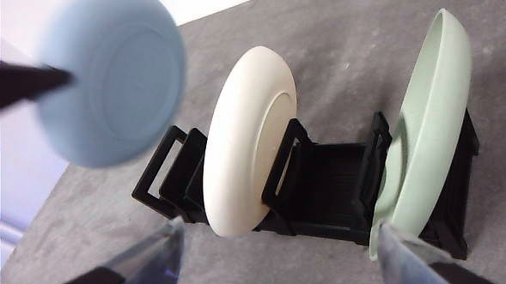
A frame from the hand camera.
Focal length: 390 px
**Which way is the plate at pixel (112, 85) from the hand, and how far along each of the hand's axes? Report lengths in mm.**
Left: 136 millimeters, up: 13 millimeters and forward: 197 millimeters

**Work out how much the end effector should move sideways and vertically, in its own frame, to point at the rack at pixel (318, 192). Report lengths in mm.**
Right: 43 millimeters and down: 130 millimeters

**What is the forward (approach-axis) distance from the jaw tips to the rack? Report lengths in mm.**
290 millimeters

